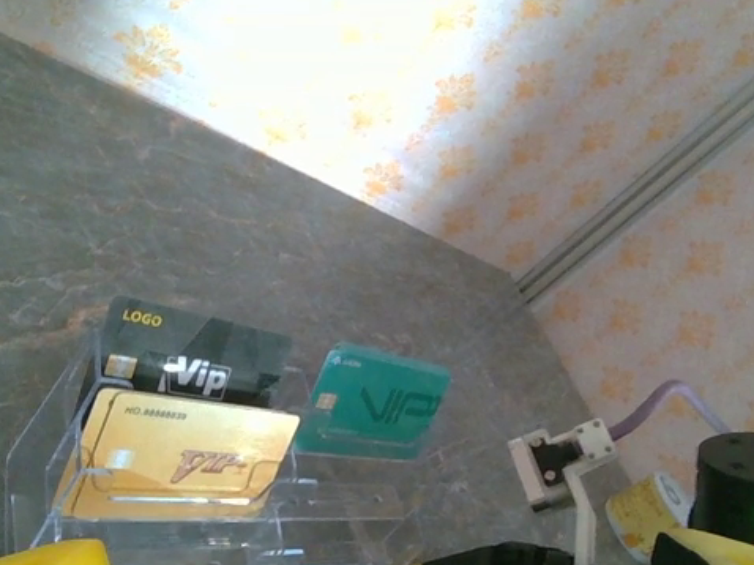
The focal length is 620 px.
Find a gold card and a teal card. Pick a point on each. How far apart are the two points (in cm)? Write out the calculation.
Gold card: at (166, 458), depth: about 24.9 cm
Teal card: at (376, 400), depth: about 32.6 cm
Offset across the image: about 8.6 cm
Depth offset = 32.6 - 24.9 = 7.7 cm
Total distance = sqrt(offset across the image^2 + depth offset^2) = sqrt(8.6^2 + 7.7^2) = 11.5 cm
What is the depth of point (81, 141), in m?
0.454
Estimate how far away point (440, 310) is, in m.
0.693
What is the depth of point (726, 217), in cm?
78.9
